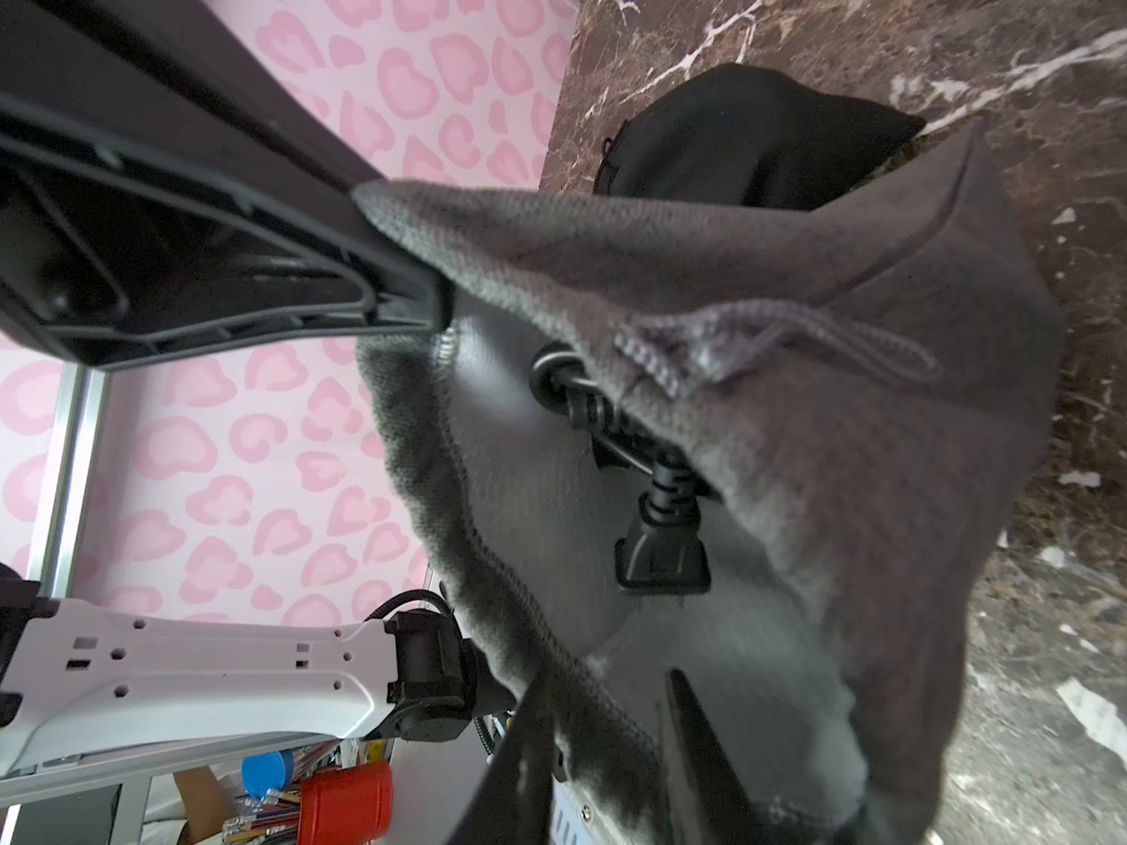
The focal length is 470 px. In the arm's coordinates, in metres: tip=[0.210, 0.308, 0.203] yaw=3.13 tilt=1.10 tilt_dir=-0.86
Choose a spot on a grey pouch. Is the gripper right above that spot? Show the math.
Grey pouch: pixel (718, 318)
Spot straight below the gripper: (959, 625)
Gap right in the picture ≈ 0.042 m, ignoring height (the point only appears left of the landing spot because of the viewpoint)
Gap up in the picture ≈ 0.056 m
Picture right, in the arm's axes = (cos(yaw), sin(yaw)) = (cos(3.13), sin(3.13)) = (-1.000, 0.012)
Picture up, in the arm's axes = (-sin(yaw), cos(yaw)) = (-0.012, -1.000)
Move = gap right × picture right + gap up × picture up = 0.042 × (-1.000, 0.012) + 0.056 × (-0.012, -1.000) = (-0.043, -0.055) m
New position = tip + move = (0.210, 0.308) + (-0.043, -0.055) = (0.167, 0.253) m
Distance to move = √((-0.043)² + (-0.055)²) = 0.070 m
Lined up (within 0.02 m)? 0.070 ≥ 0.02, so no
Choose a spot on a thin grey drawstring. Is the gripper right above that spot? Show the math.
Thin grey drawstring: pixel (689, 350)
Spot straight below the gripper: (959, 625)
Gap right in the picture ≈ 0.040 m, ignoring height (the point only appears left of the landing spot because of the viewpoint)
Gap up in the picture ≈ 0.051 m
Picture right, in the arm's axes = (cos(yaw), sin(yaw)) = (cos(3.13), sin(3.13)) = (-1.000, 0.012)
Picture up, in the arm's axes = (-sin(yaw), cos(yaw)) = (-0.012, -1.000)
Move = gap right × picture right + gap up × picture up = 0.040 × (-1.000, 0.012) + 0.051 × (-0.012, -1.000) = (-0.041, -0.051) m
New position = tip + move = (0.210, 0.308) + (-0.041, -0.051) = (0.169, 0.257) m
Distance to move = √((-0.041)² + (-0.051)²) = 0.065 m
Lined up (within 0.02 m)? 0.065 ≥ 0.02, so no
